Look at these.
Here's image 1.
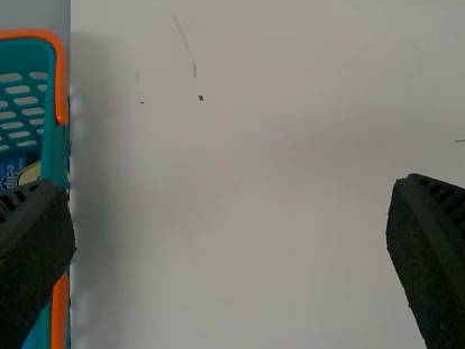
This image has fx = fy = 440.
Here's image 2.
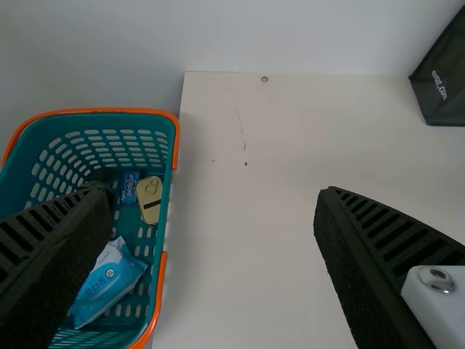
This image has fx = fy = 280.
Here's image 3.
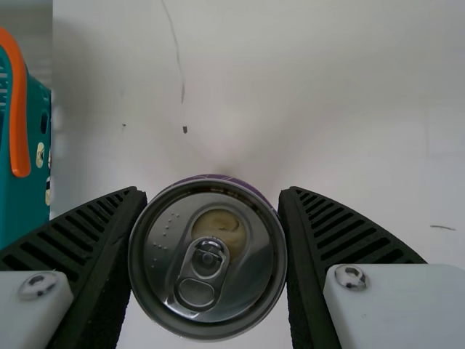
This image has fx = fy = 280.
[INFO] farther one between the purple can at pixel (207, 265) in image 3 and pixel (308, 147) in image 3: pixel (308, 147) in image 3
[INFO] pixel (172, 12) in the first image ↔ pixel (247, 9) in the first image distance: 8.3 centimetres
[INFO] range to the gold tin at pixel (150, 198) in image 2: 56.7 centimetres
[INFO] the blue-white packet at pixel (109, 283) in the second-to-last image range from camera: 50.0 centimetres
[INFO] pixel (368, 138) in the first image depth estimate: 40.1 centimetres
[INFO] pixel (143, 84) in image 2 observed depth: 63.2 centimetres
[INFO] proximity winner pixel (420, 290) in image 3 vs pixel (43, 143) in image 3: pixel (420, 290) in image 3
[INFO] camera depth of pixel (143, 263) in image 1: 36.7 centimetres
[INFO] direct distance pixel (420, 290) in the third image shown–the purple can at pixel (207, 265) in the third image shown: 6.2 centimetres
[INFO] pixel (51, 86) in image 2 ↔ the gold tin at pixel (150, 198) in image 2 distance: 35.8 centimetres
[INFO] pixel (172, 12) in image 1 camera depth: 47.9 centimetres
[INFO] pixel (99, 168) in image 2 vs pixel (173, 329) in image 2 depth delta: 23.8 centimetres
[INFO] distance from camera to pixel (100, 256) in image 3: 8.4 centimetres
